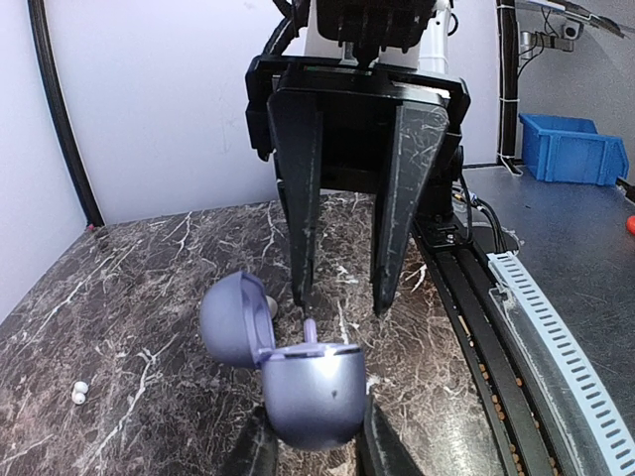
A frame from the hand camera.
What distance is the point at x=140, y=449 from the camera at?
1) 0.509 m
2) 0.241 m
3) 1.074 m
2
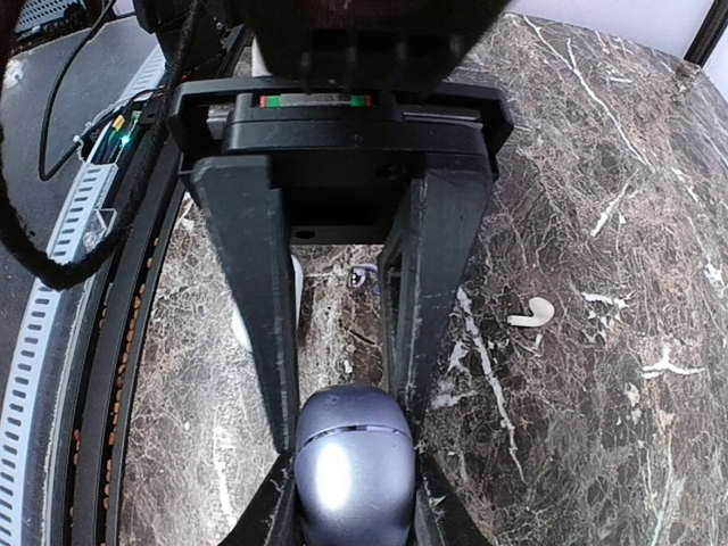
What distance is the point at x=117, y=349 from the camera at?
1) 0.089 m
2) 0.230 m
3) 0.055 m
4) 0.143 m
2
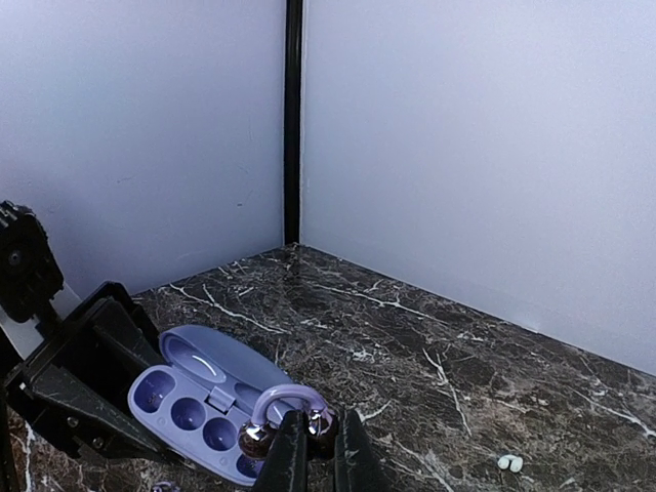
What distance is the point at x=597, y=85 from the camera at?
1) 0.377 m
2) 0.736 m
1
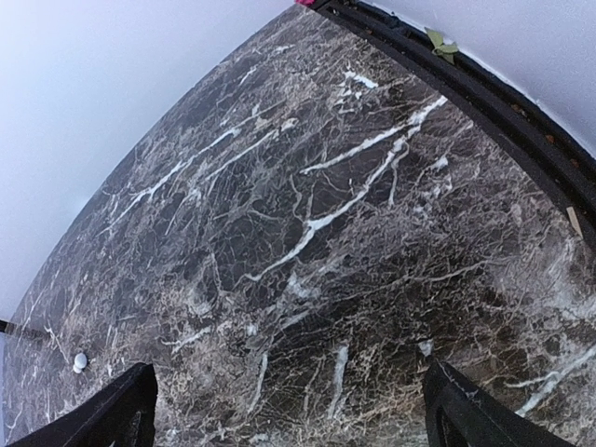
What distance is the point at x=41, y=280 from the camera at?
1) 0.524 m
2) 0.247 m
1
